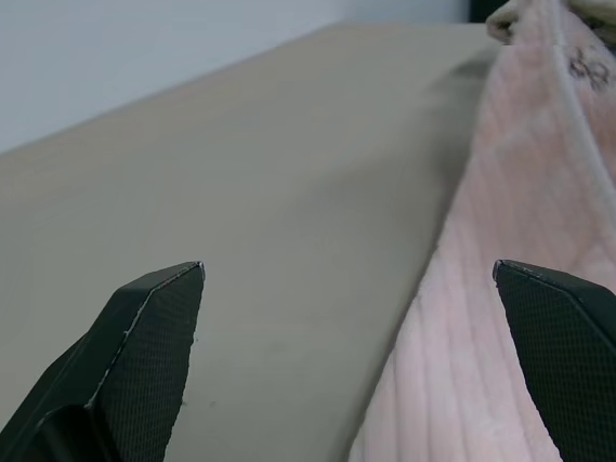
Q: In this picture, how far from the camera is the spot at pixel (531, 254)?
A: 23.0 centimetres
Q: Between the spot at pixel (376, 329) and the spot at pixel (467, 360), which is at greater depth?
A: The spot at pixel (376, 329)
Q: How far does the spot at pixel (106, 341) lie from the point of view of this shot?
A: 6.5 centimetres
